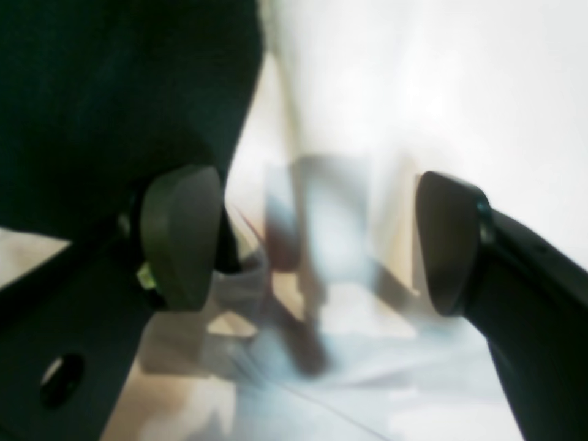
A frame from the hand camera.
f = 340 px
Who's closer to the camera, the surface at (519, 391) or the surface at (228, 255)?
Answer:
The surface at (519, 391), I think.
how far apart the surface at (519, 391) and the surface at (222, 361)
Roughly is fine.
Answer:
About 12 cm, straight-line.
Where along the depth axis is the surface at (358, 323), counting from the camera? Roughly is fine.
Answer:
14 cm, roughly.
Need to know the nearer one: the surface at (444, 279) or the surface at (222, 361).
Answer:
Closer: the surface at (444, 279)
